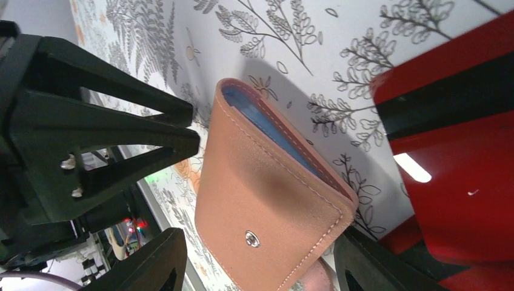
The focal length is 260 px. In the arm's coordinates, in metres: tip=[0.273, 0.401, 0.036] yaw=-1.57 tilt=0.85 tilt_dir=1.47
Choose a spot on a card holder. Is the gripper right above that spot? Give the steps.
Card holder: at (277, 202)
Going straight down, the gripper lands at: (281, 229)
Gap right in the picture ≈ -0.001 m
Gap up in the picture ≈ 0.012 m
Picture right, in the arm's axes = (cos(yaw), sin(yaw)) = (cos(-1.57), sin(-1.57)) = (0.001, -1.000)
Picture up, in the arm's axes = (-sin(yaw), cos(yaw)) = (1.000, 0.001)
Move = gap right × picture right + gap up × picture up = -0.001 × (0.001, -1.000) + 0.012 × (1.000, 0.001) = (0.012, 0.001) m
Target = tip + move = (0.273, 0.401) + (0.012, 0.001) = (0.285, 0.402) m
Distance to move = √(0.012² + 0.001²) = 0.012 m
Lined up (within 0.02 m)? 0.012 < 0.02, so yes
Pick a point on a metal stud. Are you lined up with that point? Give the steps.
Metal stud: at (252, 240)
Going straight down, the gripper lands at: (281, 229)
Gap right in the picture ≈ -0.018 m
Gap up in the picture ≈ -0.017 m
Picture right, in the arm's axes = (cos(yaw), sin(yaw)) = (cos(-1.57), sin(-1.57)) = (0.001, -1.000)
Picture up, in the arm's axes = (-sin(yaw), cos(yaw)) = (1.000, 0.001)
Move = gap right × picture right + gap up × picture up = -0.018 × (0.001, -1.000) + (-0.017) × (1.000, 0.001) = (-0.017, 0.018) m
Target = tip + move = (0.273, 0.401) + (-0.017, 0.018) = (0.256, 0.419) m
Distance to move = √((-0.017)² + 0.018²) = 0.025 m
Lined up (within 0.02 m)? 0.025 ≥ 0.02, so no
